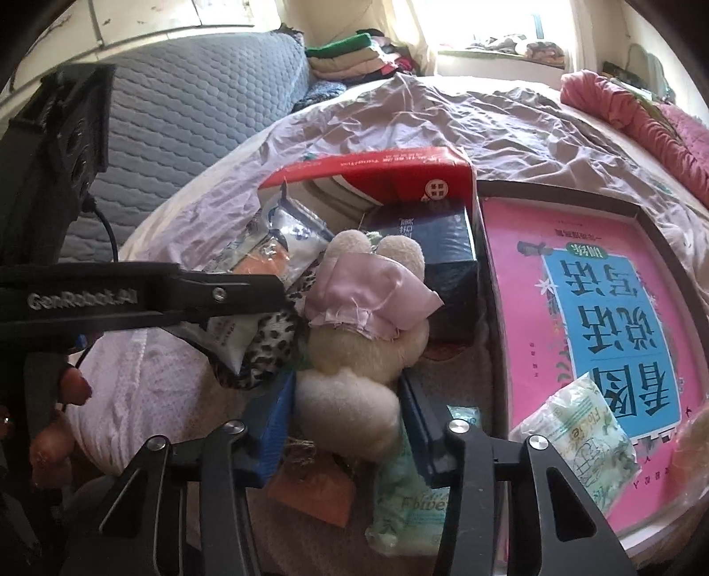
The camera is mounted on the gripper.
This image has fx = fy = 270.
how wide would u say the cream plush rabbit is
(Unit: cm)
Answer:
4.8
How far into the scene is the cream plush rabbit, counting from the camera, in cm?
Answer:
11.0
In three-dimensional space, how far apart are the cream plush rabbit seen at (364, 310) and the pink book seen at (523, 284), in cm?
Answer:
13.8
